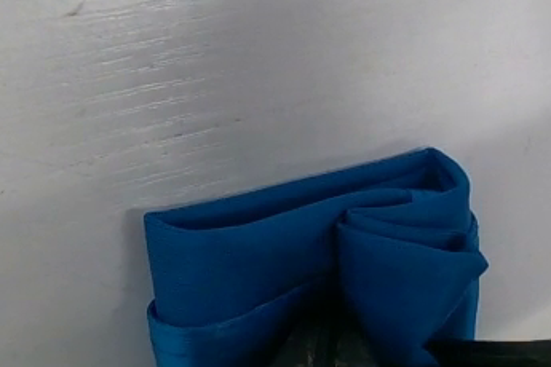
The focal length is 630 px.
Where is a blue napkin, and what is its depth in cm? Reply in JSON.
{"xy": [380, 233], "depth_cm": 13.8}
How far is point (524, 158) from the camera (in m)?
0.17
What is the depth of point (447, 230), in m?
0.15
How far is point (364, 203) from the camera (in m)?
0.14
